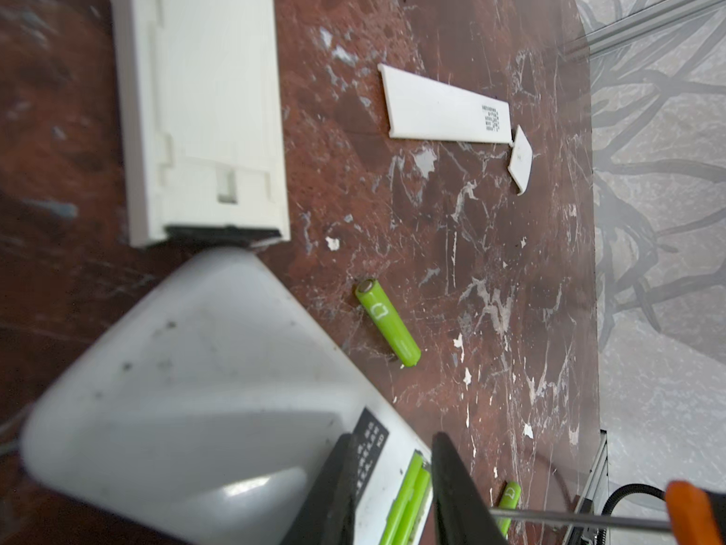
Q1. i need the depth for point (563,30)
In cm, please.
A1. Depth: 41.5 centimeters.

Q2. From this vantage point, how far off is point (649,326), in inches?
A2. 21.1 inches.

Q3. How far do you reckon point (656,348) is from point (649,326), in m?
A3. roughly 0.038 meters

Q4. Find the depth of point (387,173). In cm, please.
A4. About 14.5 centimeters from the camera.

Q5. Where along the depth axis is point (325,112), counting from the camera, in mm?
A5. It's 122 millimeters away.

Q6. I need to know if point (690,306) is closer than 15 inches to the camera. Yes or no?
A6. no

